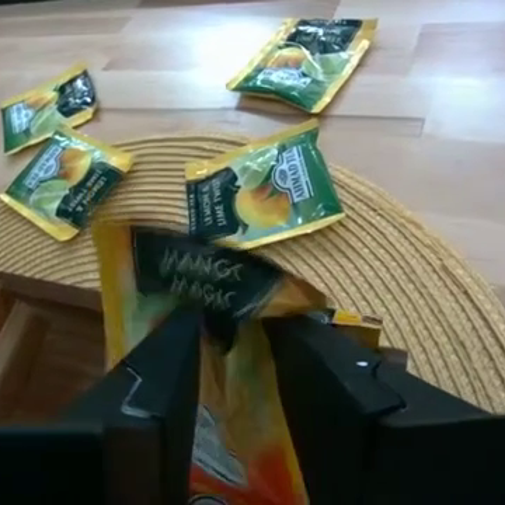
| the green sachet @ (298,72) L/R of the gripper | Right |
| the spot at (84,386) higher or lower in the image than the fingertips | Lower |
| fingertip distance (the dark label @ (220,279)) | 19 mm |
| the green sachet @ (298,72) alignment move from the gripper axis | 46 mm to the right, then 59 mm up |
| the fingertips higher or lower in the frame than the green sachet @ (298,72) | Lower |
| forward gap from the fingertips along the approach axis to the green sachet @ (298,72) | 192 mm |
